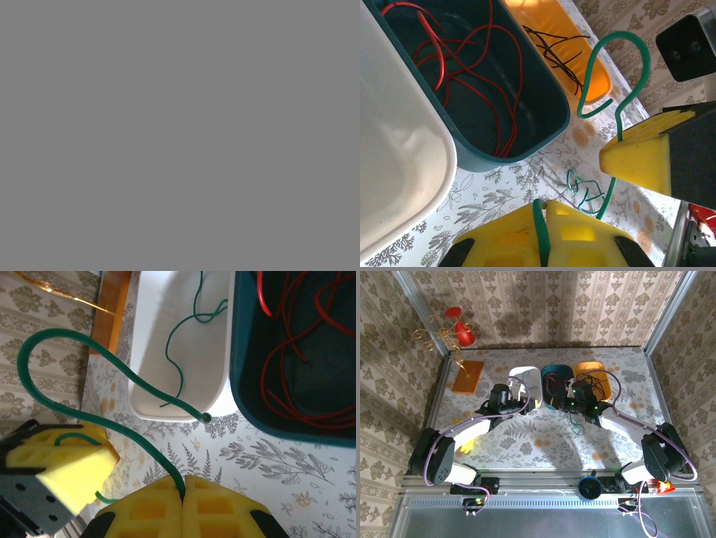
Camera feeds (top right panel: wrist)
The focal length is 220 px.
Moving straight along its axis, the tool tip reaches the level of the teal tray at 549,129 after 0.183 metres.
